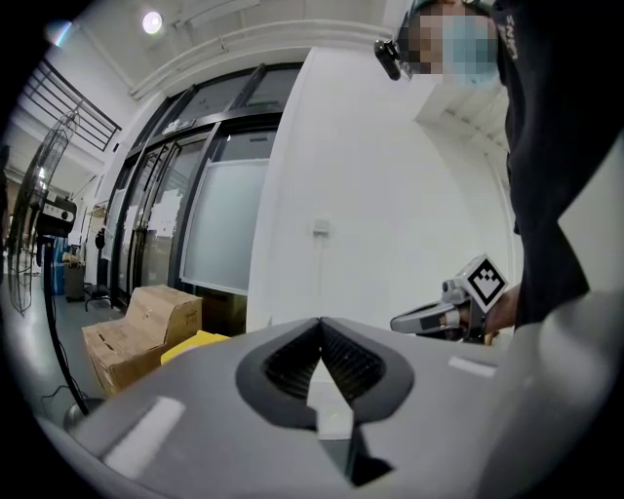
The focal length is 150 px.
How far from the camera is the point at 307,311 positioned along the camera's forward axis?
0.740m

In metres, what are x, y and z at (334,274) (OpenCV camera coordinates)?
(0.106, 0.137, 0.766)

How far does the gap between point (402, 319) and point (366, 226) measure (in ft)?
2.168

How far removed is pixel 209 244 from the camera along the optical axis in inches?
44.87

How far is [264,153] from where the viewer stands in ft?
4.204

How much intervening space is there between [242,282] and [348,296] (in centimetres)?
83.9

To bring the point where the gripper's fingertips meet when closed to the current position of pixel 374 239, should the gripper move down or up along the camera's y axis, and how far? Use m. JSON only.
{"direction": "up", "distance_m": 0.105}

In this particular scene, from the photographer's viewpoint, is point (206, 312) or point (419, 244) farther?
point (206, 312)

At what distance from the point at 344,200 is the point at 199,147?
182.6 centimetres

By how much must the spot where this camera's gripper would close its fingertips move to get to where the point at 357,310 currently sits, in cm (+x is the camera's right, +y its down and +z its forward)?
(22.1, 28.1, 63.2)

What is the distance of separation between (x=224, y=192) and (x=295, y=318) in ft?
4.076

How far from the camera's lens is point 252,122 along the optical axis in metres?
1.249

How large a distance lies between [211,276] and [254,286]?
2.271ft

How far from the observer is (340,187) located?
827 millimetres

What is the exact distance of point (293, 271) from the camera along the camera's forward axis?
2.509ft

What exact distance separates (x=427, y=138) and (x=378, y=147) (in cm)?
56.8

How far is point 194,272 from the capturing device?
1.112m

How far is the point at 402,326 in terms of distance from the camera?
0.194 m

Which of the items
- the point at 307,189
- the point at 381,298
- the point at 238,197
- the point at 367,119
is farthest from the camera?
the point at 238,197

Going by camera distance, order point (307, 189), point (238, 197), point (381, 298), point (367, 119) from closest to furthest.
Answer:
point (381, 298)
point (307, 189)
point (367, 119)
point (238, 197)

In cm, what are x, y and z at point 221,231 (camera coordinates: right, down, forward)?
(-80.7, -14.8, 115.0)

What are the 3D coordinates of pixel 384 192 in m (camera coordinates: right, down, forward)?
(0.430, -0.347, 0.827)

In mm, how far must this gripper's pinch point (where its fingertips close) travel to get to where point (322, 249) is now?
674

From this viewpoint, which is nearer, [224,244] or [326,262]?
[326,262]

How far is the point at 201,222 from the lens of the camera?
3.812 ft

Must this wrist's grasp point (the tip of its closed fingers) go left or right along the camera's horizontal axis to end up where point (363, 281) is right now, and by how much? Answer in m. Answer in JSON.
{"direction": "right", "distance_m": 0.253}

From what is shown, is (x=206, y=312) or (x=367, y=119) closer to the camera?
(x=367, y=119)
